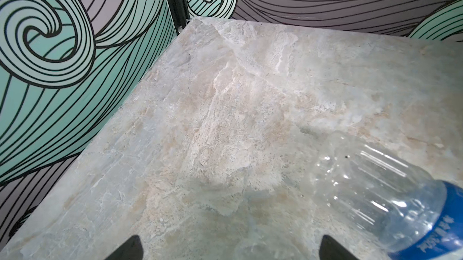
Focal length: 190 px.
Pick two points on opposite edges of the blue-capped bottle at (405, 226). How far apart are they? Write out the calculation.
Physical size ≈ 5.7 cm
Edges: (390, 256), (432, 177)
Size in the image = √((432 - 390)² + (256 - 177)²) = 89 px
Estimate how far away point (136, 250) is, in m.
0.09
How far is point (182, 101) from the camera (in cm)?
26.0
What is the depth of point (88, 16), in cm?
25.2
